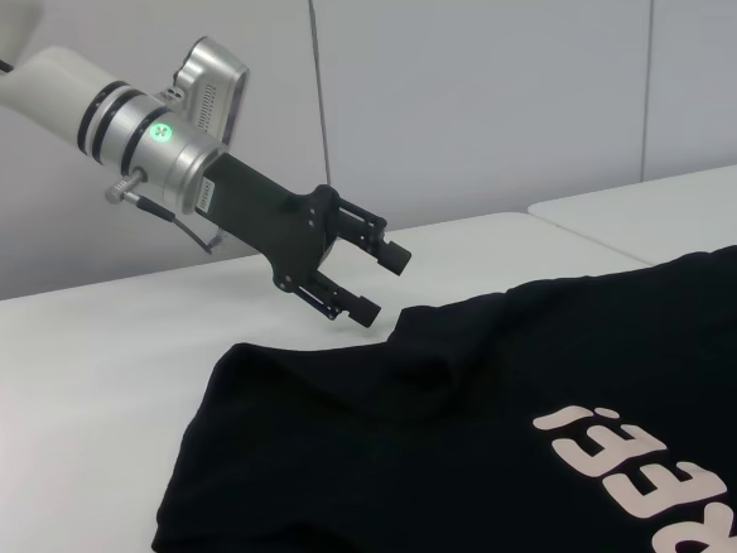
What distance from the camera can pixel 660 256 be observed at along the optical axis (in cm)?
68.8

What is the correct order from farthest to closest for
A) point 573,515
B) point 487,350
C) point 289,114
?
point 289,114, point 487,350, point 573,515

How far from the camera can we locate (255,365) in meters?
0.511

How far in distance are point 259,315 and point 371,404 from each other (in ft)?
0.635

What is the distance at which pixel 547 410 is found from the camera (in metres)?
0.451

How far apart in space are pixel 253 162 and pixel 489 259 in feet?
0.867

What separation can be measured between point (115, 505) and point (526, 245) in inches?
18.70

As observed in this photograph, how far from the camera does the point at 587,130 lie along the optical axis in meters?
0.899

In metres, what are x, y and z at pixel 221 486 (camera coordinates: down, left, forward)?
(0.111, 0.078, 0.406)

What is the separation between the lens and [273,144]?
2.602ft

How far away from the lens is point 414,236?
810 mm

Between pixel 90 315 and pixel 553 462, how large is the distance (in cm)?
43.1

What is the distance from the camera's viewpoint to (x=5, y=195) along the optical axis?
0.739 metres

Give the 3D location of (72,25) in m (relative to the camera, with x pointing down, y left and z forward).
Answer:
(-0.226, 0.266, 0.705)

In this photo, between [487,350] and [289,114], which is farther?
[289,114]

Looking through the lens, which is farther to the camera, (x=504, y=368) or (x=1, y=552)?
(x=504, y=368)

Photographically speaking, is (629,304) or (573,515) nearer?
(573,515)

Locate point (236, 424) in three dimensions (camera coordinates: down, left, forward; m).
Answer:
(0.089, 0.079, 0.462)

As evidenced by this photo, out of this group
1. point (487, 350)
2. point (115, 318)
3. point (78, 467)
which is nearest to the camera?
point (78, 467)

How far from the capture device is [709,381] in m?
0.468

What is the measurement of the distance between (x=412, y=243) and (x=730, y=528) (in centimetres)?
48.0

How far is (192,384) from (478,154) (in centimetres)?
47.0

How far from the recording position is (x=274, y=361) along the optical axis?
51.0cm
